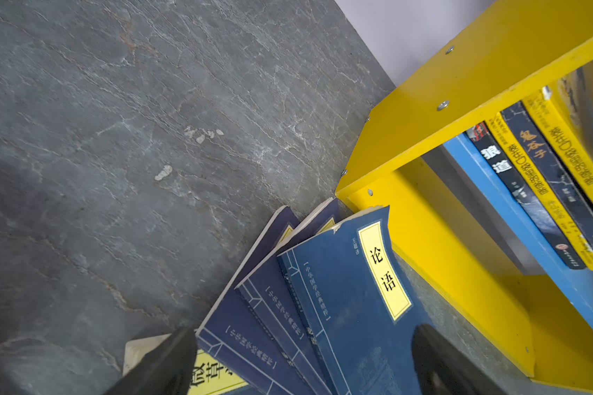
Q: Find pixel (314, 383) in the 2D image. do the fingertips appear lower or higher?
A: higher
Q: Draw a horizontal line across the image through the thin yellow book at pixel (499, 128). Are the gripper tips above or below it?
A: below
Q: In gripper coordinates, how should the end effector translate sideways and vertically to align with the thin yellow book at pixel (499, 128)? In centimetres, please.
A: right by 16.4, up by 5.5
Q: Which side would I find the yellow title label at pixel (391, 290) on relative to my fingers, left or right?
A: right
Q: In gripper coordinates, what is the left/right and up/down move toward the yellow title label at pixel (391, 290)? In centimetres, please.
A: right by 9.9, down by 9.5
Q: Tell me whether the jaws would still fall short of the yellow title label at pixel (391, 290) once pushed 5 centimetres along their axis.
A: yes
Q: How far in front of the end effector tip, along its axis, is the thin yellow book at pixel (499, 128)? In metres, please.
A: 0.134
